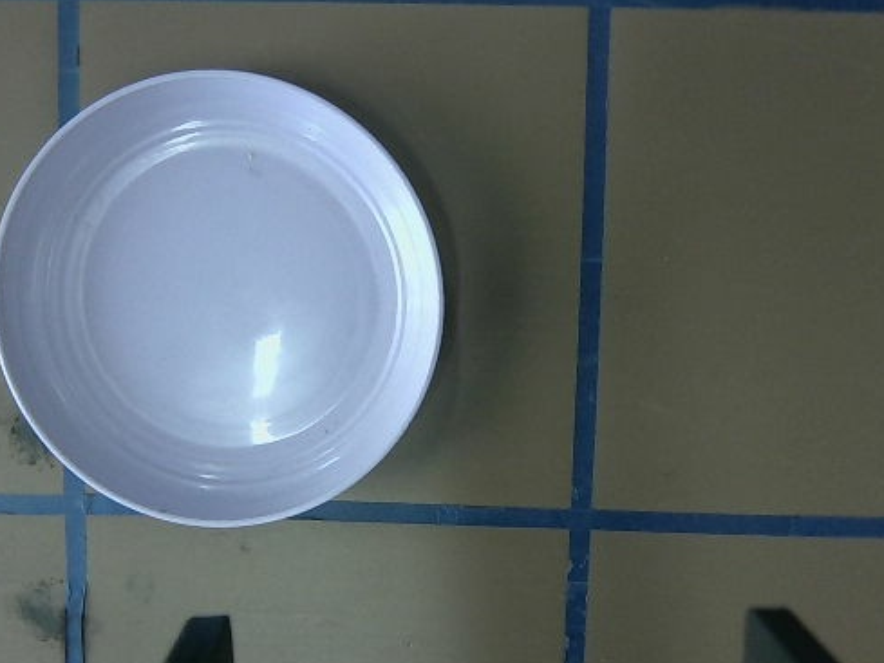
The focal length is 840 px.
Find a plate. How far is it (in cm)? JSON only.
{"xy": [217, 298], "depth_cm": 38.9}
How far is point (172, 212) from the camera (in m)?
0.39
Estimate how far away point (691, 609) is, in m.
0.40
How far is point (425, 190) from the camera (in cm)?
38.5
